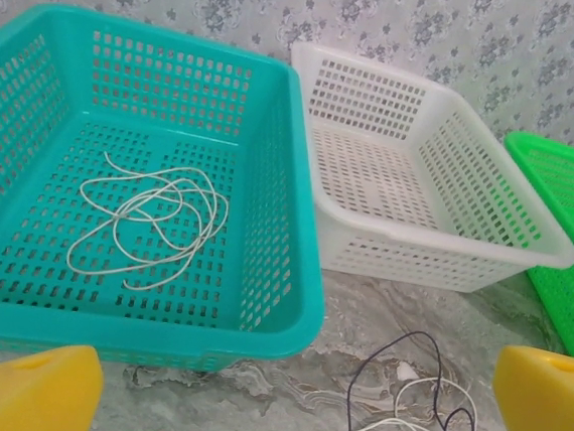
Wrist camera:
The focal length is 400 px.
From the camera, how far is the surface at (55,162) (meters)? Roughly 0.379 m.
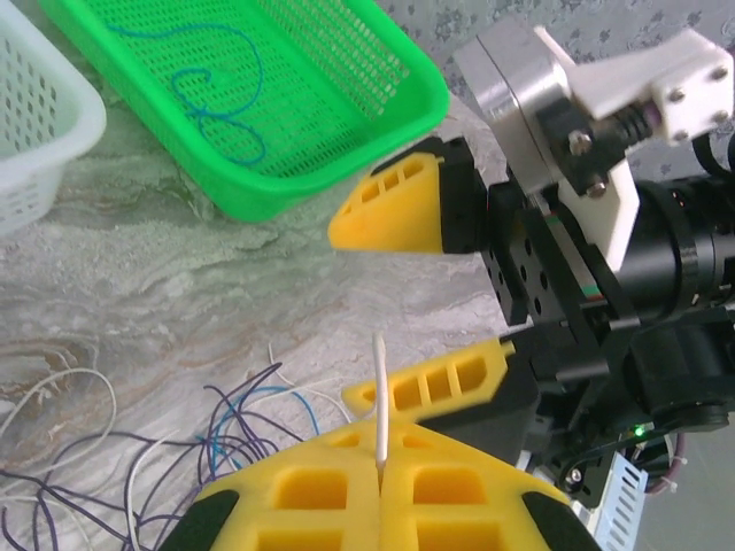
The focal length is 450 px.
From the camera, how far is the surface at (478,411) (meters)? Roughly 0.134 m.
